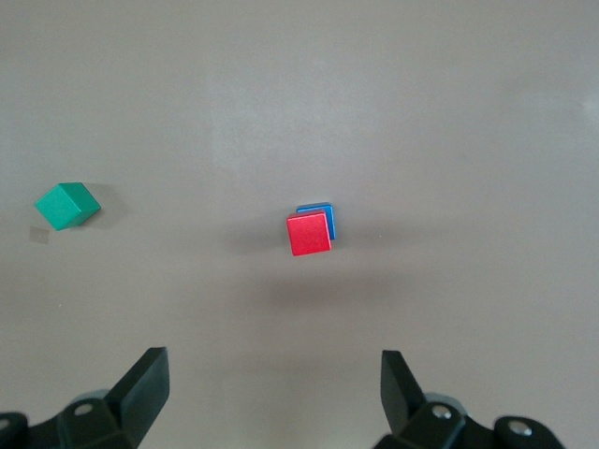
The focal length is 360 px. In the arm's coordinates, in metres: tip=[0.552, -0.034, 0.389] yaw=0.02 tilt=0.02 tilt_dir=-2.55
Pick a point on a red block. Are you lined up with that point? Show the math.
Red block: at (306, 226)
Where the gripper would land: (295, 244)
Offset right in the picture ≈ 0.014 m
Offset up in the picture ≈ 0.023 m
Picture right, in the arm's axes = (cos(yaw), sin(yaw)) = (cos(0.02), sin(0.02)) = (1.000, 0.020)
Picture up, in the arm's axes = (-sin(yaw), cos(yaw)) = (-0.020, 1.000)
Move = offset right × picture right + offset up × picture up = 0.014 × (1.000, 0.020) + 0.023 × (-0.020, 1.000) = (0.014, 0.023) m
New position = tip + move = (0.552, -0.034) + (0.014, 0.023) = (0.566, -0.011) m
Length of the move = √(0.014² + 0.023²) = 0.027 m
Lined up (within 0.02 m)? 0.027 ≥ 0.02, so no
